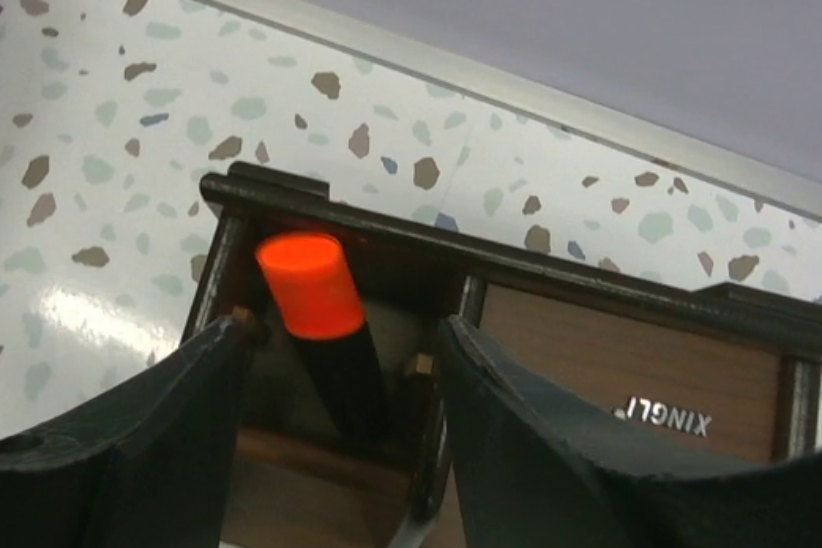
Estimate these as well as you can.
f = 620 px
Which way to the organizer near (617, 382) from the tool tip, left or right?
Right
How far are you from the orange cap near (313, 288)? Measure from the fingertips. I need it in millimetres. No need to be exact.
~37 millimeters
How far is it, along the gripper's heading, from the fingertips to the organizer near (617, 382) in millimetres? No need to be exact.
~7 millimeters
